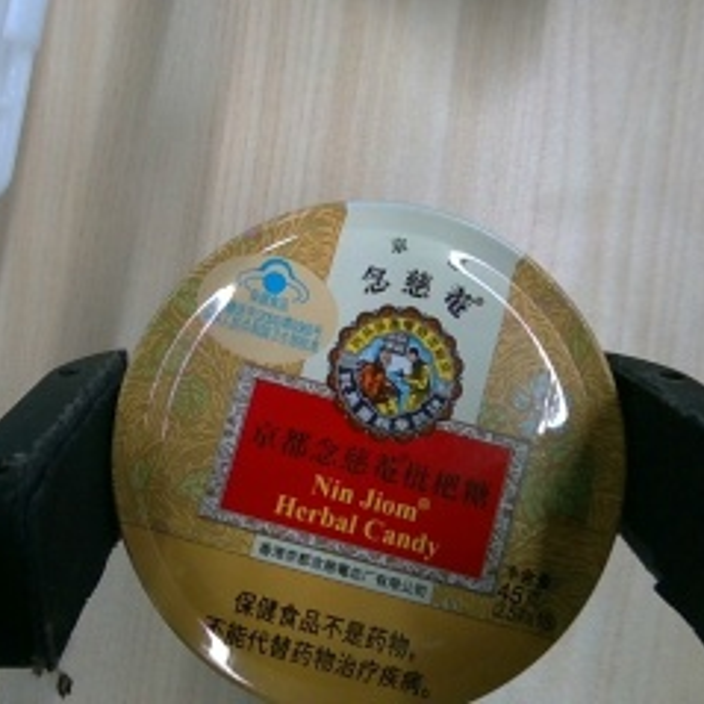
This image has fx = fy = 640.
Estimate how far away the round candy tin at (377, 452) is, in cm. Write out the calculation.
Actual span ~ 6.5 cm
Edges: (116, 452), (622, 452)
Apparent span = 622 - 116 = 506 px
Distance = focal length * actual span / apparent span = 640 * 6.5 / 506 = 8.2 cm
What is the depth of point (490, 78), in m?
0.153
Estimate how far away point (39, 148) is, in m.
0.147
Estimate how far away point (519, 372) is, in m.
0.080
